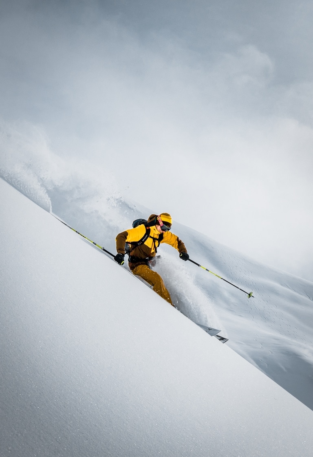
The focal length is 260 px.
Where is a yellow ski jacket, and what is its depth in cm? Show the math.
Pixel: (148, 242)
Opposite edges: (115, 240), (183, 243)
Span in pixels = sqrt((183 - 115)^2 + (243 - 240)^2) = 68 px
Actual span: about 92.4 cm
Depth = focal length * actual span / span in pixels = 260 * 92.4 / 68 = 353.3 cm
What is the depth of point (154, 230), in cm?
351.2
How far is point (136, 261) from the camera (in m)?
3.556
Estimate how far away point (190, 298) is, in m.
3.399
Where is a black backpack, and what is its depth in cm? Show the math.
Pixel: (145, 236)
Opposite edges: (126, 253), (155, 221)
Span in pixels = sqrt((155 - 126)^2 + (253 - 221)^2) = 43 px
Actual span: about 58.5 cm
Depth = focal length * actual span / span in pixels = 260 * 58.5 / 43 = 353.7 cm
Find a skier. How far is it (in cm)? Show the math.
Pixel: (148, 249)
Opposite edges: (149, 216), (157, 293)
Span in pixels = sqrt((157 - 149)^2 + (293 - 216)^2) = 77 px
Actual span: about 103.8 cm
Depth = focal length * actual span / span in pixels = 260 * 103.8 / 77 = 350.5 cm
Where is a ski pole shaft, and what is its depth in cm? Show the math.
Pixel: (225, 280)
Opposite edges: (188, 259), (254, 297)
Span in pixels = sqrt((254 - 188)^2 + (297 - 259)^2) = 76 px
Actual span: about 119.4 cm
Depth = focal length * actual span / span in pixels = 260 * 119.4 / 76 = 408.5 cm
